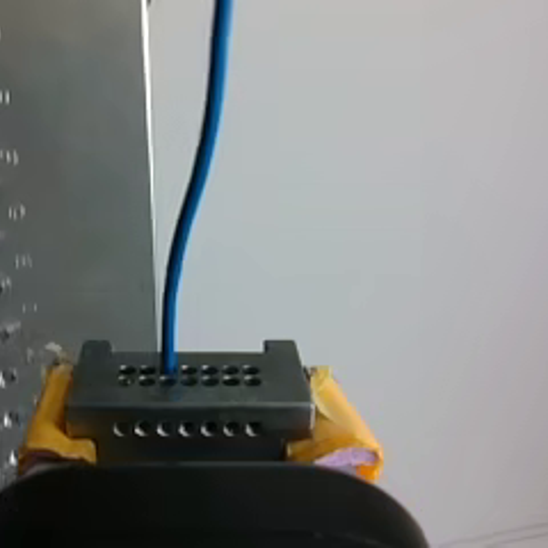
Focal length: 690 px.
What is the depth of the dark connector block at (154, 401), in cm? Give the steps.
Actual size ≈ 4.0 cm
Edges: (67, 401), (311, 401)
Size in pixels = 311 - 67 = 244 px
Distance from the camera = focal length · actual size / size in pixels = 690 · 4.0 / 244 = 11.3 cm
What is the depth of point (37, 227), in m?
0.25
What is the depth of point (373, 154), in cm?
97.2
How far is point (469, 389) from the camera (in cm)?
120.4
